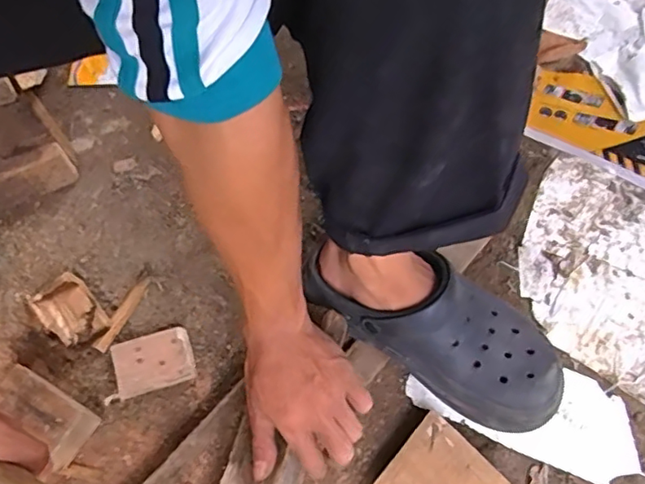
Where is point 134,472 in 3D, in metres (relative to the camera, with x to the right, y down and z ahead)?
(-0.191, 0.234, 0.565)

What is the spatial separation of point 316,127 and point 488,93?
0.116 m

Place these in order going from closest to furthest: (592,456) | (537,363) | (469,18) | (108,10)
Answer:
(108,10) → (469,18) → (537,363) → (592,456)

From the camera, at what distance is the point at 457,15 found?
0.901 feet

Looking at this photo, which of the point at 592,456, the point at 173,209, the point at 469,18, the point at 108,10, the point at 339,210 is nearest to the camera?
the point at 108,10

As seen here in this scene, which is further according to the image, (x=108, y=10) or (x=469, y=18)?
(x=469, y=18)

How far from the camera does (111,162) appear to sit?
2.299 ft

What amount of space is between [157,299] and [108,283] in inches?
2.33

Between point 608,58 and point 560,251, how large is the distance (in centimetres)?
29.5

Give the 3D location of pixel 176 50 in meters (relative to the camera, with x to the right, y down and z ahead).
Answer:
(-0.064, -0.083, 0.242)

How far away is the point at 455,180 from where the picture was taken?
384 mm

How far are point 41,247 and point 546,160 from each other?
0.633 meters

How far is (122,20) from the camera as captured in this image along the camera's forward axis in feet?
0.754

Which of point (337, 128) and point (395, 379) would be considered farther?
point (395, 379)

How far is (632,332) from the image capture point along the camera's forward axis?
0.622 meters

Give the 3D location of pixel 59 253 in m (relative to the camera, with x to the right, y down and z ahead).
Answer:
(-0.311, 0.013, 0.656)

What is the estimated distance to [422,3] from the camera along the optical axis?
0.270 meters

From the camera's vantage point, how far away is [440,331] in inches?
19.94

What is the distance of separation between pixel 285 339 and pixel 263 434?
0.084 m

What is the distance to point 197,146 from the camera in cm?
29.9

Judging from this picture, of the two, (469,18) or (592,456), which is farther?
(592,456)

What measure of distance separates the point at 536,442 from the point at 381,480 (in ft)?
0.547

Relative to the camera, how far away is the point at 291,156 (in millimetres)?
313
